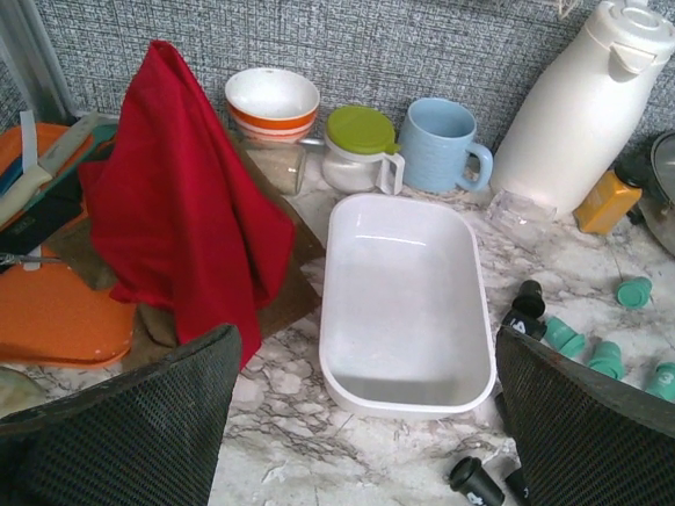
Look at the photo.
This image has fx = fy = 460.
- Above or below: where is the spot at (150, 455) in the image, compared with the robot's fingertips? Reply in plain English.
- The spot at (150, 455) appears below the robot's fingertips in the image.
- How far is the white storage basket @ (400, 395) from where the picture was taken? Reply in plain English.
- From the lens, the white storage basket @ (400, 395) is about 17.7 inches away.
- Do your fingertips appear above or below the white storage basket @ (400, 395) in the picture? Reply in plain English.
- The fingertips appear above the white storage basket @ (400, 395) in the picture.
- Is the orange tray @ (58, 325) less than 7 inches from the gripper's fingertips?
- No.
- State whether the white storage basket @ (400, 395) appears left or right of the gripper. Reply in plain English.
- Aligning the TCP with the white storage basket @ (400, 395) requires a shift to the right.
